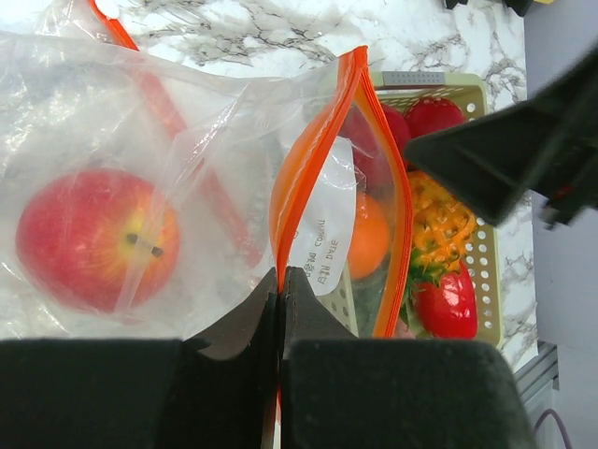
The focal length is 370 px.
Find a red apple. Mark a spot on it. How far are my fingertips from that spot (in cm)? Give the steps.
Where the fingertips would meet: pixel (284, 275), depth ≈ 14.9 cm
Red apple: pixel (84, 229), depth ≈ 21.4 cm
Forward = object depth − fingertip depth = 21.4 − 14.9 = 6.5 cm
Right of the fingertips ≈ -12.1 cm
Down from the fingertips ≈ -1.8 cm
Distance = √(forward² + right² + down²) = √(6.5² + (-12.1)² + (-1.8)²) = 13.9 cm
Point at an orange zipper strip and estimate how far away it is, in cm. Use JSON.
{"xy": [159, 98], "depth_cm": 26.7}
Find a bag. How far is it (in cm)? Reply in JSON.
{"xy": [220, 152], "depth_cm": 29.3}
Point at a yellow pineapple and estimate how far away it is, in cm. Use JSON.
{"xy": [445, 224], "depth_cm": 32.1}
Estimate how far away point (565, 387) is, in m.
0.671
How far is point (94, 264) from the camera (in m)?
0.216
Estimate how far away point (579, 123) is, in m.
0.168
